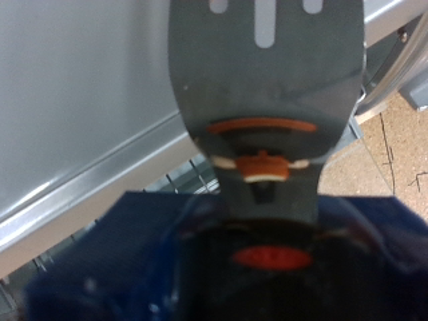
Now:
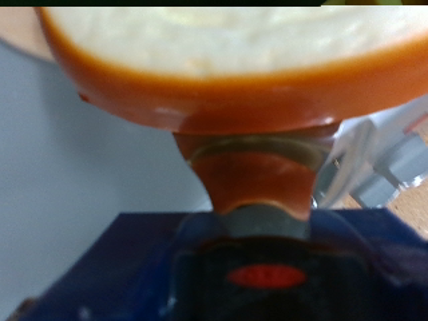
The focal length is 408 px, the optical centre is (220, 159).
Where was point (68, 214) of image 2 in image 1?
[122, 52]
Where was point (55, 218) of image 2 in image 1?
[108, 55]
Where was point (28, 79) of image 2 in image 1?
out of view
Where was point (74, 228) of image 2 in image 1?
[128, 67]
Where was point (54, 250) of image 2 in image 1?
[107, 89]
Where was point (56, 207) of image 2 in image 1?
[109, 44]
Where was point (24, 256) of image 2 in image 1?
[76, 92]
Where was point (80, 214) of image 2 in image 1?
[135, 53]
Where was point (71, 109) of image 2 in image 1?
out of view
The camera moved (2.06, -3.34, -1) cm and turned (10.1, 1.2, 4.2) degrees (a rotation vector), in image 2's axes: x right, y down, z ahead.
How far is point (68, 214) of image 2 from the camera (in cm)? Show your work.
Match in image 1: (122, 52)
Lens distortion: small
Corrected for the turn = (122, 52) rotated by (-10.1, -1.2, -4.2) degrees = (111, 133)
Parallax in y = 133 - 214 = -81 px
Pixels from centre = 133 - 159 = -26 px
Depth = (focal length * move down - pixels from centre * move ahead) / parallax = (408 * (-3.34) - (-26) * (-1)) / (-81) = (-1362.72 - 26) / (-81) = -1388.72 / (-81) = 17.1 cm
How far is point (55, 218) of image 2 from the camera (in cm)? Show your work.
Match in image 1: (108, 55)
Lens distortion: small
Corrected for the turn = (108, 55) rotated by (-10.1, -1.2, -4.2) degrees = (97, 137)
Parallax in y = 137 - 218 = -81 px
Pixels from centre = 137 - 159 = -22 px
Depth = (focal length * move down - pixels from centre * move ahead) / parallax = (408 * (-3.34) - (-22) * (-1)) / (-81) = (-1362.72 - 22) / (-81) = -1384.72 / (-81) = 17.1 cm
